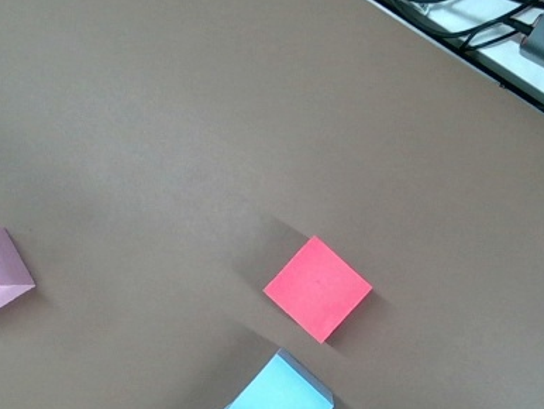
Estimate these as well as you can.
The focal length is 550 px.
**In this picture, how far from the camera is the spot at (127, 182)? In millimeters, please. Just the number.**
503

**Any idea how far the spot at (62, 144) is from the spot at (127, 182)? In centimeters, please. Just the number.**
7.1

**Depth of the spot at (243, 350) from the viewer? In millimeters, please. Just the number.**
474

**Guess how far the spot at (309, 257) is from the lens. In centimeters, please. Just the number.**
42.2

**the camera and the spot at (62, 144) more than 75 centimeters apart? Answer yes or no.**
No.

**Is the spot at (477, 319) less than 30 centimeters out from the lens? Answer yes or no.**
No.

